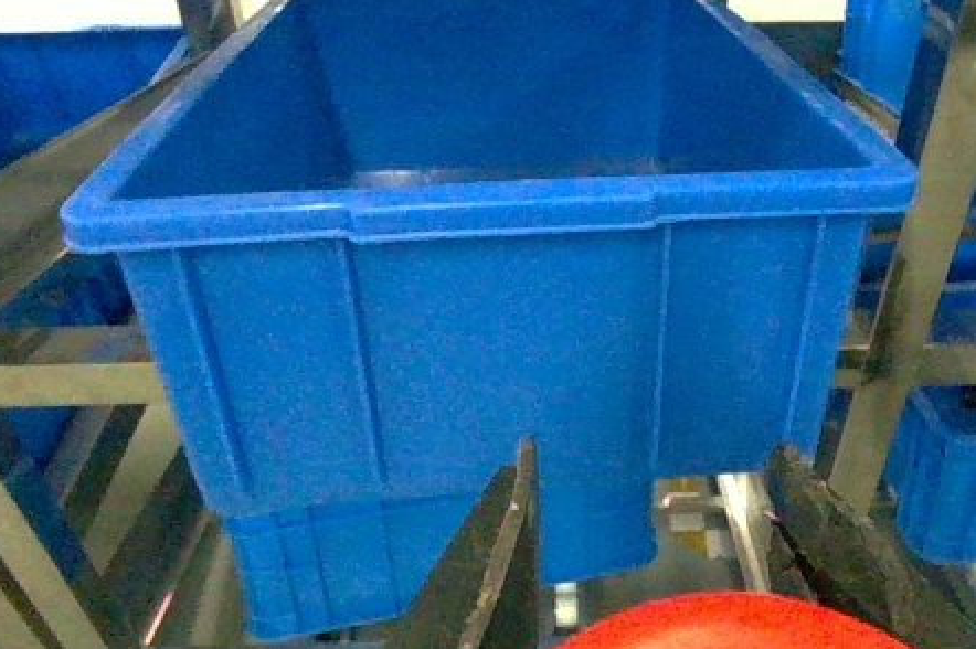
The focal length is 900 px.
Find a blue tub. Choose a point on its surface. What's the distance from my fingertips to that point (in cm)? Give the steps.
Where the fingertips would meet: pixel (651, 502), depth ≈ 10.0 cm
Blue tub: pixel (407, 259), depth ≈ 36.0 cm
Ahead = object depth − fingertip depth = 36.0 − 10.0 = 26.0 cm
Right of the fingertips ≈ -7.6 cm
Down from the fingertips ≈ -3.9 cm
Straight-line distance = √(ahead² + right² + down²) = √(26.0² + (-7.6)² + (-3.9)²) = 27.4 cm
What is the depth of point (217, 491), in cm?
42.2
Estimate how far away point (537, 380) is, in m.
0.40
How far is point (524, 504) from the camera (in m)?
0.09
